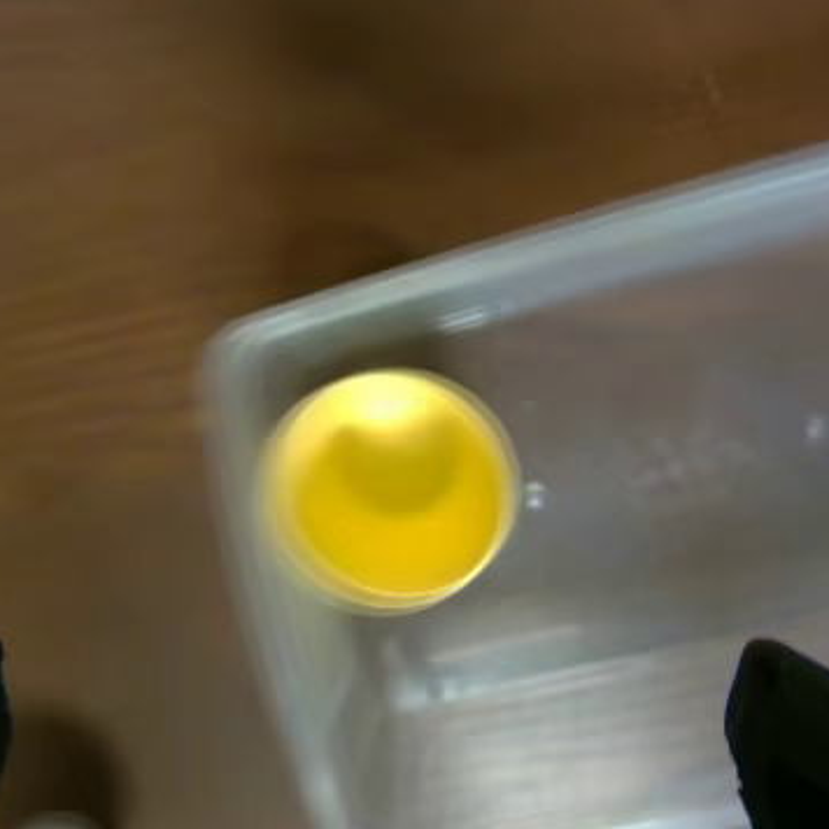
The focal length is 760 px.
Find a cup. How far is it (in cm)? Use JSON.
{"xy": [387, 485], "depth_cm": 27.0}
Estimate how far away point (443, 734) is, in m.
0.33
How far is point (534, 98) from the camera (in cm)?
32.2
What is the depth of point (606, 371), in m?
0.32
